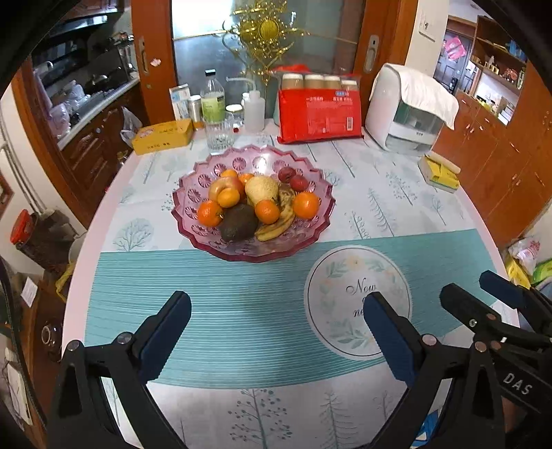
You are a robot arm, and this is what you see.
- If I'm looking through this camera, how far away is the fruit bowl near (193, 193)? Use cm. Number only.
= 37.1
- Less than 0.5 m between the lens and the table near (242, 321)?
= yes
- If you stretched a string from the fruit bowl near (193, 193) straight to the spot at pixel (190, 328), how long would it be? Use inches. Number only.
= 9.3
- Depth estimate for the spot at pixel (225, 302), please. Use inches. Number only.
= 12.1
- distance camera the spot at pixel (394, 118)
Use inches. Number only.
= 19.4
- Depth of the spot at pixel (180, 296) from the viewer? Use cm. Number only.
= 10.0
